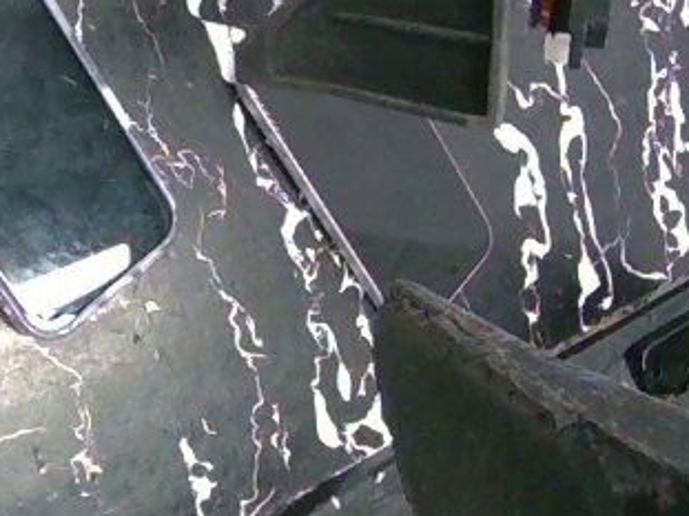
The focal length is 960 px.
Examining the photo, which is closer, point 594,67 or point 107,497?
point 107,497

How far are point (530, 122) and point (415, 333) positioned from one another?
37.3 cm

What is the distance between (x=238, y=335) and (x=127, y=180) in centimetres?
8.2

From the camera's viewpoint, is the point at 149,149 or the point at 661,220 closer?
the point at 149,149

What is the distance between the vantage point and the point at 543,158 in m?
0.500

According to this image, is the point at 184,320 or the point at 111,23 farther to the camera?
the point at 184,320

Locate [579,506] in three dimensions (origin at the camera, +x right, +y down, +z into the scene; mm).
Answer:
(20, 22, 95)

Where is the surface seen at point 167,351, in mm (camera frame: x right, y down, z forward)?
(-67, 35, 361)

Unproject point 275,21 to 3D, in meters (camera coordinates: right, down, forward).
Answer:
(-0.020, -0.068, 0.276)

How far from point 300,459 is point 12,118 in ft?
0.607

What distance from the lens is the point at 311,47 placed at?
0.279 metres

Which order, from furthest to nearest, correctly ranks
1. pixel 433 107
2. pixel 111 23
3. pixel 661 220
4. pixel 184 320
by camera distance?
pixel 661 220
pixel 184 320
pixel 111 23
pixel 433 107

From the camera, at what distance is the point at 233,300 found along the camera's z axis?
1.248 feet

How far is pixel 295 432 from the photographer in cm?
40.2

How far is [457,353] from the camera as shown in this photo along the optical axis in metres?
0.123

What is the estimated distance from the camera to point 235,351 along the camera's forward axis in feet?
1.253

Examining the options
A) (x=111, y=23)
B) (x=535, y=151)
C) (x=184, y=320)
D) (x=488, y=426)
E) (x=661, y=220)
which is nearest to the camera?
(x=488, y=426)

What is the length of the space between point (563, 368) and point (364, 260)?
0.309m

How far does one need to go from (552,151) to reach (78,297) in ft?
0.886

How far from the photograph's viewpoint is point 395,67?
10.76 inches

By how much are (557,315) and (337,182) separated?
0.153 m

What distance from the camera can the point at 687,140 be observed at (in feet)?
1.901

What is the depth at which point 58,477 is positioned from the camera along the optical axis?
0.332 m
